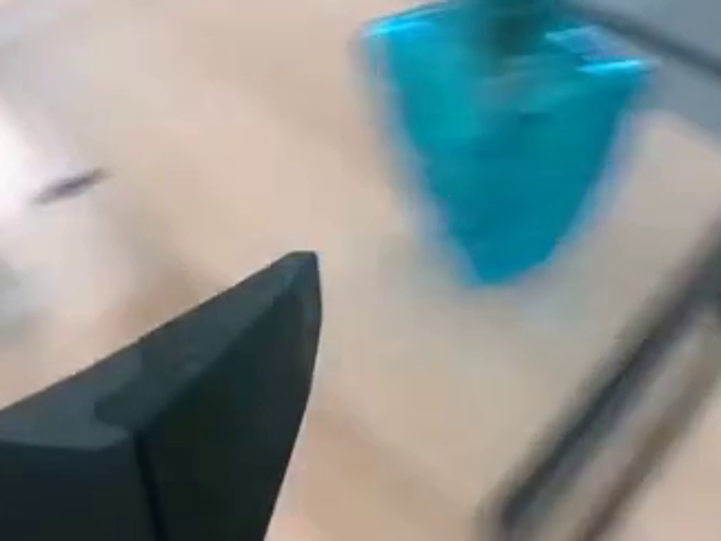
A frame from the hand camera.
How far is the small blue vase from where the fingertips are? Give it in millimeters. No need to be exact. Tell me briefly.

Approximately 157 millimetres.

